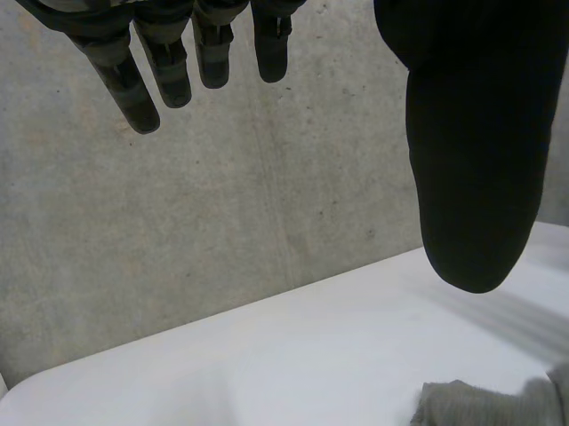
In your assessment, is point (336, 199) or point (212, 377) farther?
point (336, 199)

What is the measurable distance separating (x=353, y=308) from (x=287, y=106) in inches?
16.75

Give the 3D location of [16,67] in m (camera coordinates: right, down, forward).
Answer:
(-0.441, -0.245, 0.568)

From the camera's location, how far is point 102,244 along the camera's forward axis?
654mm

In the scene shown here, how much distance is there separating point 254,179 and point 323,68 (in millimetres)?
275

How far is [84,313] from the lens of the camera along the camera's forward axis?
2.182ft

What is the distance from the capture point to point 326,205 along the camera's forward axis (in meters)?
0.786

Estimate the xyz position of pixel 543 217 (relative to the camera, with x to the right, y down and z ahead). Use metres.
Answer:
(0.712, 0.005, 0.953)

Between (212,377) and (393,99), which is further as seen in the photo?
(393,99)

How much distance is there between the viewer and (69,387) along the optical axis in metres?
0.589

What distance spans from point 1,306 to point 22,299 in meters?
0.034

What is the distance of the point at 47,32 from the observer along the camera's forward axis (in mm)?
574

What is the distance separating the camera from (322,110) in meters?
0.745

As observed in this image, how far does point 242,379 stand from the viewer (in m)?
0.533

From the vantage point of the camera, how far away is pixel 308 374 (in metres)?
0.518

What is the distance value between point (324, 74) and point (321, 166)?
19.2cm

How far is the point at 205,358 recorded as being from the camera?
0.600m

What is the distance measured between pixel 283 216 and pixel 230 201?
120 mm

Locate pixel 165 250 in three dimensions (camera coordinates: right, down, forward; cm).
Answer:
(-23.7, 6.9, 69.2)

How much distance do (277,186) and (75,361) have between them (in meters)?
0.523
